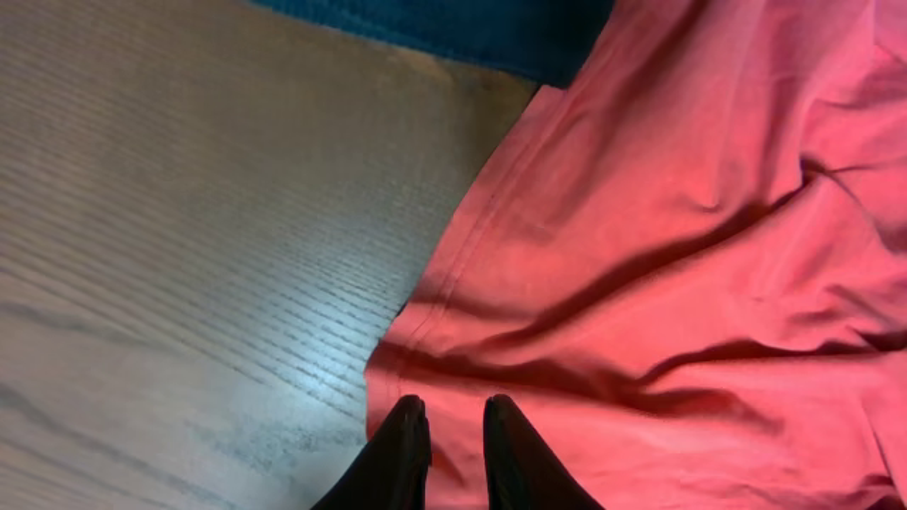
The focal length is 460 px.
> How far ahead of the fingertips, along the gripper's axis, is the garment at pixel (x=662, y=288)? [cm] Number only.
13.9
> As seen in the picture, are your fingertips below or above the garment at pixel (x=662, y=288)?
below
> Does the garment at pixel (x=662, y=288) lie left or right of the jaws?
right
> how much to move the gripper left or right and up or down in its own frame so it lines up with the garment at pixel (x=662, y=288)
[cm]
10.8 to the right; 4.9 down
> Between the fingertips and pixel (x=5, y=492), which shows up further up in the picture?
the fingertips
